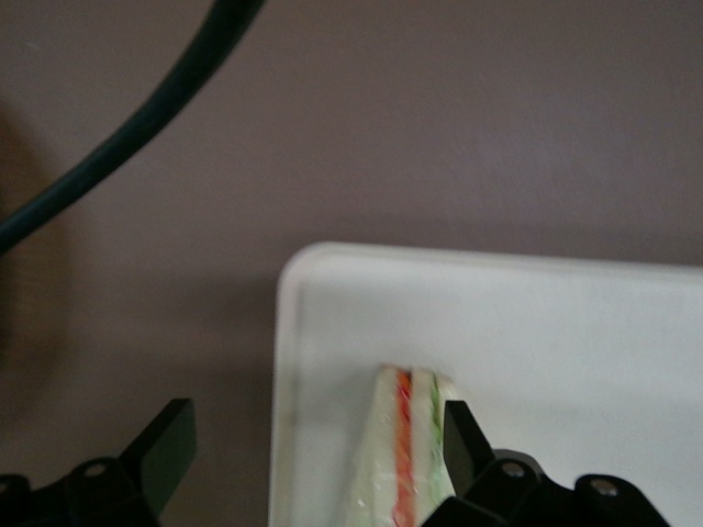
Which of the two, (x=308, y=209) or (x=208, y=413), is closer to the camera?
(x=308, y=209)

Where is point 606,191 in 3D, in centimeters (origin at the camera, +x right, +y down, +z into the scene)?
(14.4, -4.4, 24.2)

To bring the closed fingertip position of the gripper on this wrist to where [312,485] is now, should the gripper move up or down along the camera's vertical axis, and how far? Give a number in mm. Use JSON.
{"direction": "down", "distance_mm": 94}

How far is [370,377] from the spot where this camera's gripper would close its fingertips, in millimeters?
113

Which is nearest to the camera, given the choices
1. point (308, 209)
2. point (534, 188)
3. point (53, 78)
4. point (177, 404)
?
point (177, 404)

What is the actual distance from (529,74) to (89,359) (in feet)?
1.145

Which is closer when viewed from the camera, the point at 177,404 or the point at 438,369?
the point at 177,404

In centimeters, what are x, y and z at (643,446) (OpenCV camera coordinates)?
(17.1, 10.5, 25.1)

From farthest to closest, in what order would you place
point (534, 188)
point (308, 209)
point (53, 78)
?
point (53, 78) > point (308, 209) > point (534, 188)

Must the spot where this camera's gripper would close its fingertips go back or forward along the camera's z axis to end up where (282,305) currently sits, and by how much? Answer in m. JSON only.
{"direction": "forward", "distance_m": 0.110}

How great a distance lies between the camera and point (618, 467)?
10.02 inches

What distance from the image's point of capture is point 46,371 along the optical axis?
0.314 meters

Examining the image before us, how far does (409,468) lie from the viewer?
0.788 ft

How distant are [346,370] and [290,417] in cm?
5.1

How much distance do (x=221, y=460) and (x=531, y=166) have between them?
0.282 meters

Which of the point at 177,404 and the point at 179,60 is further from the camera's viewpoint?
the point at 179,60

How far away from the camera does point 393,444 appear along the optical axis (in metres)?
0.248

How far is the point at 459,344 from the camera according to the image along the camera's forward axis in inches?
10.32

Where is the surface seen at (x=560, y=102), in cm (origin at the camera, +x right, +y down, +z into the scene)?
(11.8, -9.5, 24.1)

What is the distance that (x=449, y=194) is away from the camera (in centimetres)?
25.6

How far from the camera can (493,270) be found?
255mm

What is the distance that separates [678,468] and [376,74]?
294 mm

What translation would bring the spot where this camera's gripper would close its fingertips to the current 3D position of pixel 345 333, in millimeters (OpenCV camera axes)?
(6, -11, 109)

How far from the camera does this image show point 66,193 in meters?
0.286

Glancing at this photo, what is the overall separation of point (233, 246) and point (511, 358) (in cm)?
19.0

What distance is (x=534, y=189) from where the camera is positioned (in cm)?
24.8

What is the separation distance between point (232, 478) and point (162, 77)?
27.7cm
